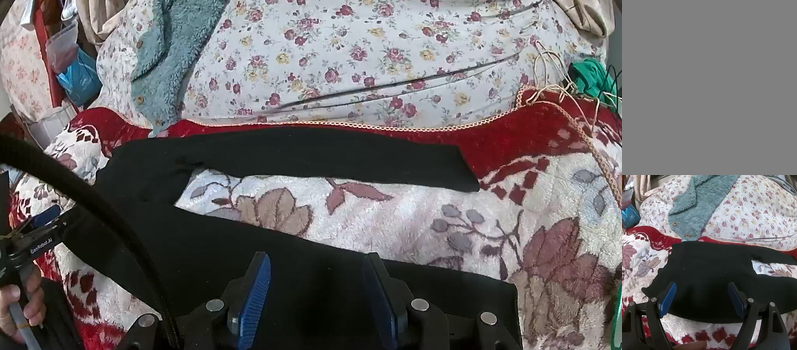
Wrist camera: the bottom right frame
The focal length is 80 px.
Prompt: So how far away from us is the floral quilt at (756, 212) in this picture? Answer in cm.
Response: 37.4 centimetres.

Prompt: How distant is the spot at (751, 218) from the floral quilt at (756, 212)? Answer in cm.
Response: 6.3 centimetres.

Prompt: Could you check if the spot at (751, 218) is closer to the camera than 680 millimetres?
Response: Yes.

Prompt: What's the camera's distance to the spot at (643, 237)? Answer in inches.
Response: 13.6 inches.

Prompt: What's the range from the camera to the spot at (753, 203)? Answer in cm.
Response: 36.1 centimetres.

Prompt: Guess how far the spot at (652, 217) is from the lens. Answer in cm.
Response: 45.9 centimetres.

